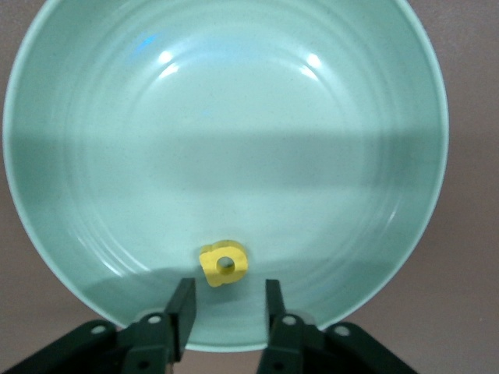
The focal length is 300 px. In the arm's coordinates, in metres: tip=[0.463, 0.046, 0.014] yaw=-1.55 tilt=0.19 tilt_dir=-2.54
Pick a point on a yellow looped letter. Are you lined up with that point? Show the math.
Yellow looped letter: pixel (224, 264)
Spot straight below the gripper: (230, 284)
Offset right in the picture ≈ -0.004 m
Offset up in the picture ≈ 0.013 m
Picture right, in the arm's axes = (cos(yaw), sin(yaw)) = (cos(-1.55), sin(-1.55)) = (0.021, -1.000)
Picture up, in the arm's axes = (-sin(yaw), cos(yaw)) = (1.000, 0.021)
Move = offset right × picture right + offset up × picture up = -0.004 × (0.021, -1.000) + 0.013 × (1.000, 0.021) = (0.013, 0.004) m
Target = tip + move = (0.463, 0.046) + (0.013, 0.004) = (0.476, 0.050) m
Distance to move = √(0.013² + 0.004²) = 0.014 m
Lined up (within 0.02 m)? 0.014 < 0.02, so yes
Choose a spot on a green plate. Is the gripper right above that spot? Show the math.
Green plate: pixel (94, 156)
Spot straight below the gripper: (230, 284)
Offset right in the picture ≈ -0.063 m
Offset up in the picture ≈ 0.078 m
Picture right, in the arm's axes = (cos(yaw), sin(yaw)) = (cos(-1.55), sin(-1.55)) = (0.021, -1.000)
Picture up, in the arm's axes = (-sin(yaw), cos(yaw)) = (1.000, 0.021)
Move = offset right × picture right + offset up × picture up = -0.063 × (0.021, -1.000) + 0.078 × (1.000, 0.021) = (0.077, 0.065) m
Target = tip + move = (0.463, 0.046) + (0.077, 0.065) = (0.540, 0.111) m
Distance to move = √(0.077² + 0.065²) = 0.101 m
Lined up (within 0.02 m)? 0.101 ≥ 0.02, so no
